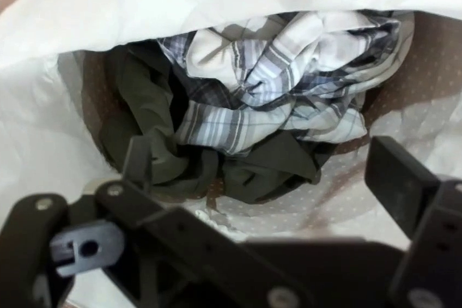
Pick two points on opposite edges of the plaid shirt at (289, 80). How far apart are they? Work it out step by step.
Real size ≈ 22.3 cm
Opposite edges: (187, 92), (397, 68)
Apparent size = √((397 − 187)² + (92 − 68)²) = 211 px
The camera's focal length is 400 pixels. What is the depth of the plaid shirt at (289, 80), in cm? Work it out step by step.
Depth = focal length × real size / apparent size = 400 × 22.3 / 211 = 42.3 cm
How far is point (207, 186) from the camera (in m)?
0.496
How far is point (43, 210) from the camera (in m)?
0.104
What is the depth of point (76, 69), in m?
0.445
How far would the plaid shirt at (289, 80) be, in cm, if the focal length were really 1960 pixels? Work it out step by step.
Depth = focal length × real size / apparent size = 1960 × 22.3 / 211 = 207.1 cm
